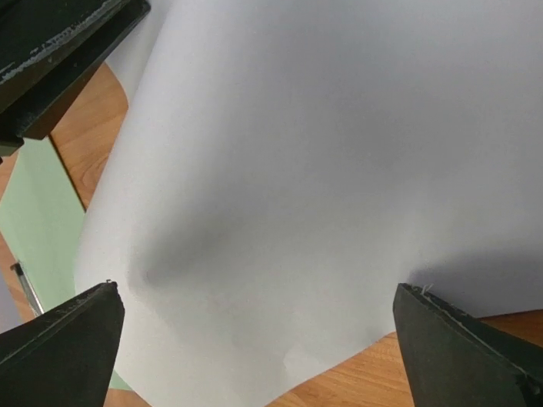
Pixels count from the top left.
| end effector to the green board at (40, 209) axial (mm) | 209 |
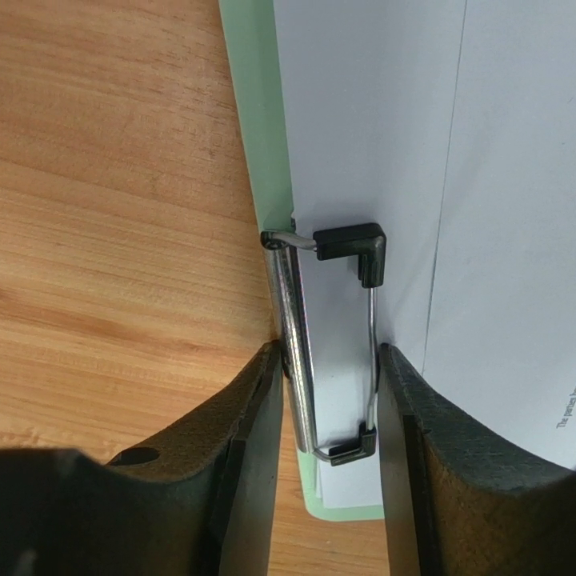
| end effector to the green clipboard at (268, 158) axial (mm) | 11 |
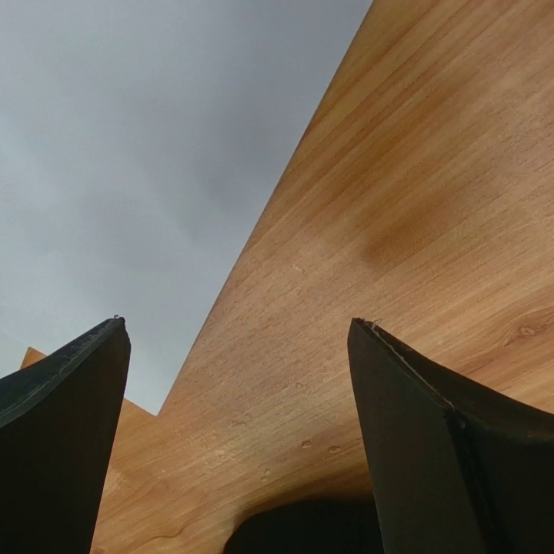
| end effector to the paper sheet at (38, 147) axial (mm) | 72 |
